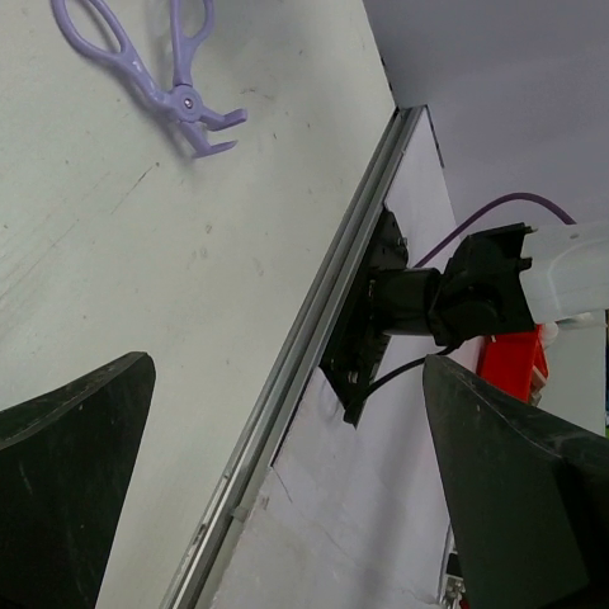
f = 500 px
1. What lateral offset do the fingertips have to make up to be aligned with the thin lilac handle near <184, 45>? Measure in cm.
left by 5.8
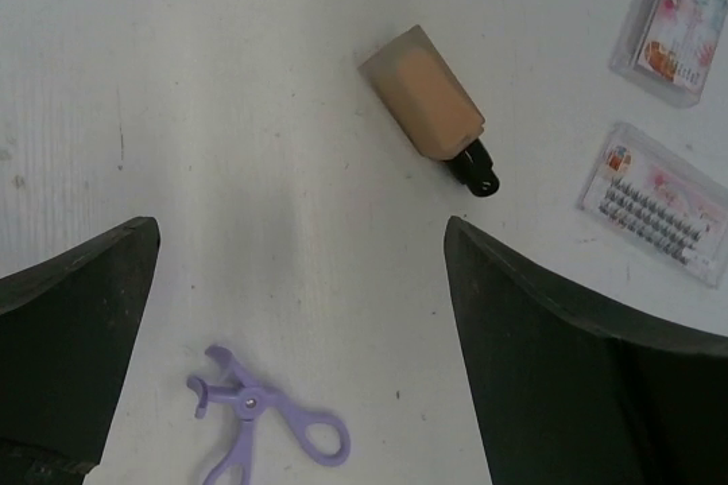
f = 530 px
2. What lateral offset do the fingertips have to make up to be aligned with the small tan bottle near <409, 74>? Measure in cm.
right by 5.1
